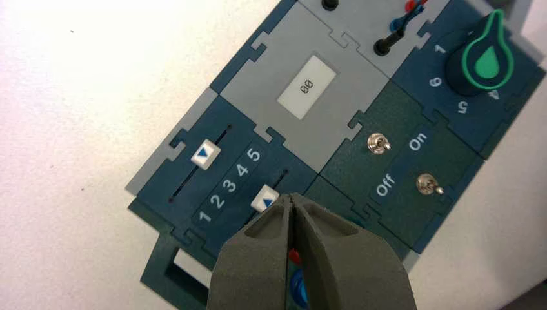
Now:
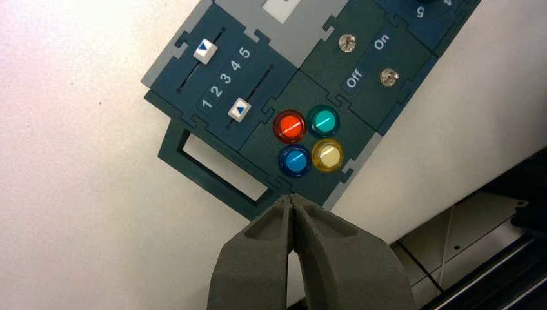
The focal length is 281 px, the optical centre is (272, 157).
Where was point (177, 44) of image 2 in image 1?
[172, 144]
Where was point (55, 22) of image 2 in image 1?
[39, 97]
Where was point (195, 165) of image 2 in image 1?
[186, 292]
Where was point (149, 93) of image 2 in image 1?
[135, 203]
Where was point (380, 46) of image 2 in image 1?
[417, 147]
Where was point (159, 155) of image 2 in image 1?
[142, 280]
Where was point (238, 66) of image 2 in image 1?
[245, 170]
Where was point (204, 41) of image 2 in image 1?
[204, 143]
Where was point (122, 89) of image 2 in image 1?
[109, 173]
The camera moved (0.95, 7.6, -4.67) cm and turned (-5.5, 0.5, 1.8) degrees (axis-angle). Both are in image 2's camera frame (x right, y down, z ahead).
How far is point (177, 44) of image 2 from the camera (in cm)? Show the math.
Match in image 1: (172, 144)
Lens distortion: small
Corrected for the turn = (172, 144) rotated by (5.5, -0.5, -1.8) degrees = (168, 120)
Disparity in y = 120 - 44 = 76 px
Pixels from centre = 120 - 157 = -37 px
Depth = (focal length * move down - pixels from centre * move ahead) / disparity = (281 * 7.6 - (-37) * (-4.67)) / 76 = (2135.6 - 172.79) / 76 = 1962.81 / 76 = 25.8 cm
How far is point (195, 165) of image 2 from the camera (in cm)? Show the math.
Match in image 1: (186, 292)
Lens distortion: small
Corrected for the turn = (186, 292) rotated by (5.5, -0.5, -1.8) degrees = (191, 263)
Disparity in y = 263 - 165 = 98 px
Pixels from centre = 263 - 157 = 106 px
Depth = (focal length * move down - pixels from centre * move ahead) / disparity = (281 * 7.6 - 106 * (-4.67)) / 98 = (2135.6 - (-495.02)) / 98 = 2630.62 / 98 = 26.8 cm
